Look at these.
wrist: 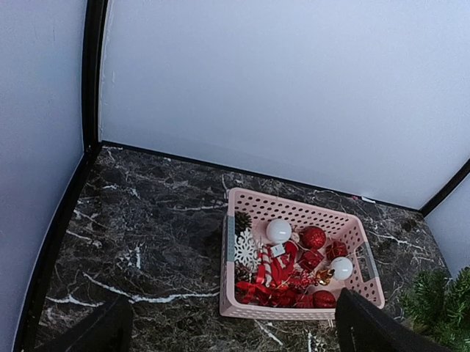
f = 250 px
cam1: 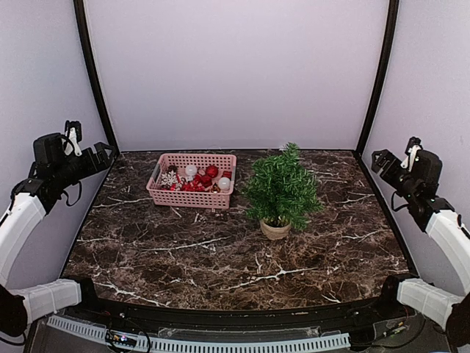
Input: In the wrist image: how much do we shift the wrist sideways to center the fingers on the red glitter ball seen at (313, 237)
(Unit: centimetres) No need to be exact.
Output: right by 16
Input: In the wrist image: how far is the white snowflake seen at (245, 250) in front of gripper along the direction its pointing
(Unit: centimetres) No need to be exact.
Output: 27
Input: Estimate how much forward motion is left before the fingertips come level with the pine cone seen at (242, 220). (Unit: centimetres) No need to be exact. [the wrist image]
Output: 32
